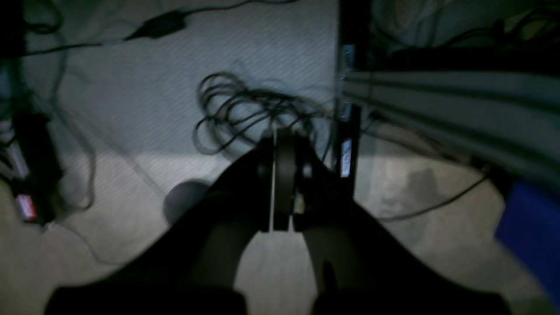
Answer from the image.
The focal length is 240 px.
Query: I'd like to know how much farther the point at [527, 299] is than the point at [441, 27] from where the camera is. In cm, please.
Result: ~9.2 cm
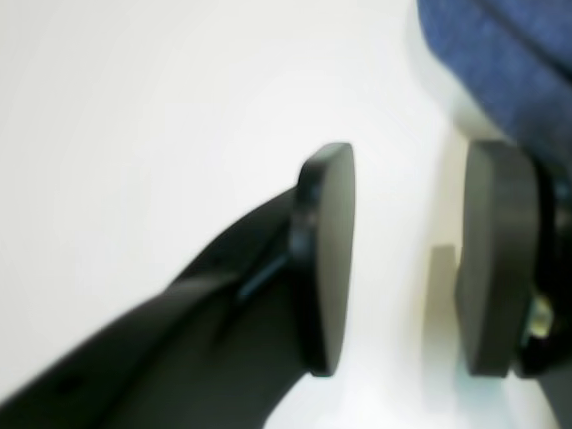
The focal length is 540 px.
Query: I'd like to know how much farther the point at [129, 280] is than the point at [458, 217] from where the camera is. In cm, please.
Result: ~4.5 cm
